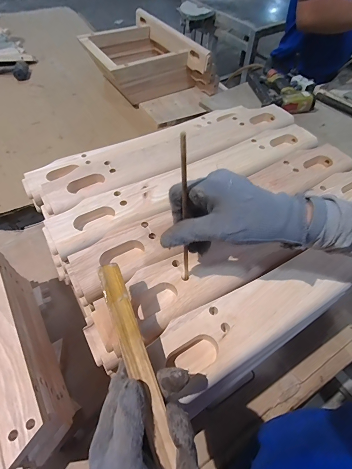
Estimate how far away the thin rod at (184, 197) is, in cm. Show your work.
Edge pixels: (183, 131), (186, 280)
Physical size: about 14.7 cm
Apparent size = sqrt((186 - 183)^2 + (280 - 131)^2) = 149 px
Focal length: about 280 px
Depth = focal length * physical size / apparent size = 280 * 14.7 / 149 = 27.6 cm
